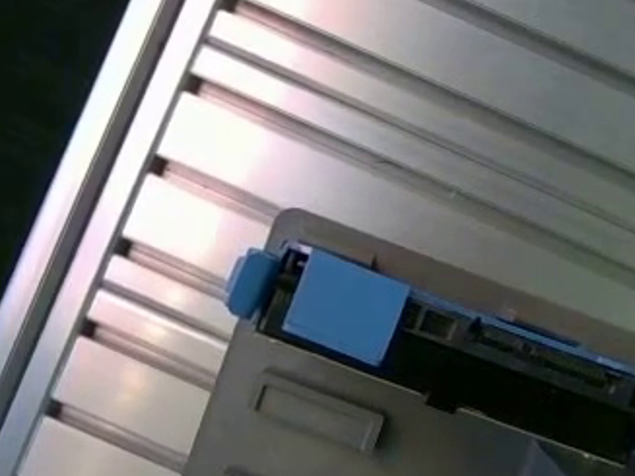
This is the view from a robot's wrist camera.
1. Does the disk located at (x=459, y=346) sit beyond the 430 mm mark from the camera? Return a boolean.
false
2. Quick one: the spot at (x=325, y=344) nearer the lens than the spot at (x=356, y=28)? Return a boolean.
true
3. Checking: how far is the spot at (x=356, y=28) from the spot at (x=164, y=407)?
around 190 mm
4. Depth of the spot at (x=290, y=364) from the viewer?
around 336 mm
